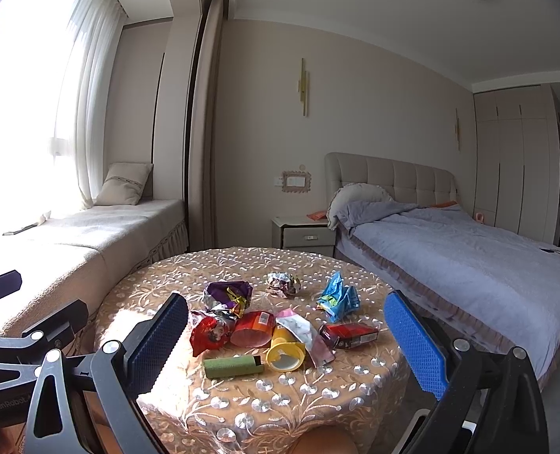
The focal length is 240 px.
Quick sanity check: the red wrapper seen at (208, 333) more than 10in out from the camera? Answer yes or no. yes
Along the viewing direction, how far away is the purple wrapper seen at (226, 297) (inches)? Leave out the unit. 16.1
From the red box seen at (347, 334), how far is the crumpled foil ball seen at (282, 283) (inches)? Leave out the unit. 8.5
what is distance of the round table seen at (247, 399) to the camera
I need it in inches. Leave out the unit. 10.2
What is the depth value of the crumpled foil ball seen at (282, 283) (inches)? Leave out the unit. 21.1
is the red box seen at (347, 334) nearer to camera compared to the green tube seen at (232, 366)
Answer yes or no. no
Check which of the yellow cup seen at (286, 353) and the red cup seen at (252, 328) is farther from the camera. red cup
Please identify which of the blue wrapper seen at (337, 297) and the point at (172, 166) is nearest the camera. blue wrapper seen at (337, 297)
